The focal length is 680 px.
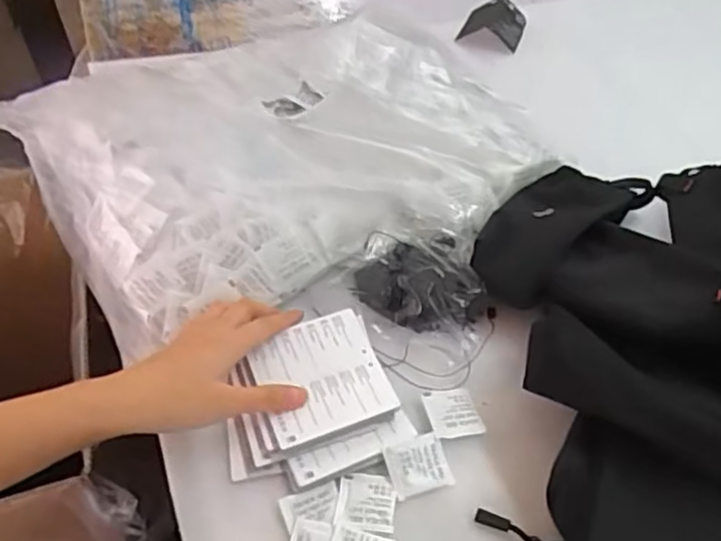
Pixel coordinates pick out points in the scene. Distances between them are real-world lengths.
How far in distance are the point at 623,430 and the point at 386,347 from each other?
201 mm

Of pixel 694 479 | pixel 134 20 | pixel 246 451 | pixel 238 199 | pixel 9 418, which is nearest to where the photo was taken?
pixel 694 479

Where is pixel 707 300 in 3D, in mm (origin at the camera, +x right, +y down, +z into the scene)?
(228, 20, 429)

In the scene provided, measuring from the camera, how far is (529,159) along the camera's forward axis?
0.669 m

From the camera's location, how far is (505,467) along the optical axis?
1.554 ft

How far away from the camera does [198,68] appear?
729 mm

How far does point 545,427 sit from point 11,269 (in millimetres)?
809

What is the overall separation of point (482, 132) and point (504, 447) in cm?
34.3

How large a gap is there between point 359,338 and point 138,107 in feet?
1.048

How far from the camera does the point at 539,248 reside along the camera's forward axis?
1.867 feet

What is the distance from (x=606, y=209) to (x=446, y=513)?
0.993 feet

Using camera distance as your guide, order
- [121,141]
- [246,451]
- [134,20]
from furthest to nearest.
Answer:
[134,20] → [121,141] → [246,451]

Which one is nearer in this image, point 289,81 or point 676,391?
point 676,391

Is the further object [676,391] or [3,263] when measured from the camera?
[3,263]

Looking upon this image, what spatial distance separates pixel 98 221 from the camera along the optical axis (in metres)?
0.608

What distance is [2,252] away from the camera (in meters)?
0.989

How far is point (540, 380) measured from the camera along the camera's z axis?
466 millimetres

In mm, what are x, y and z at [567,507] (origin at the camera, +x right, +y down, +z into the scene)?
(134, 153, 427)

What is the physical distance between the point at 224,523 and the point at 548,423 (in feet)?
0.774

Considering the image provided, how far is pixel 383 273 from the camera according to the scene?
1.884ft

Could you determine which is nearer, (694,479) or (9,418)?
(694,479)

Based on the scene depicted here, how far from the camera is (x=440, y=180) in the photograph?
0.646 meters

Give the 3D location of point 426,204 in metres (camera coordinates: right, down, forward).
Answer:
(0.060, -0.059, 0.612)
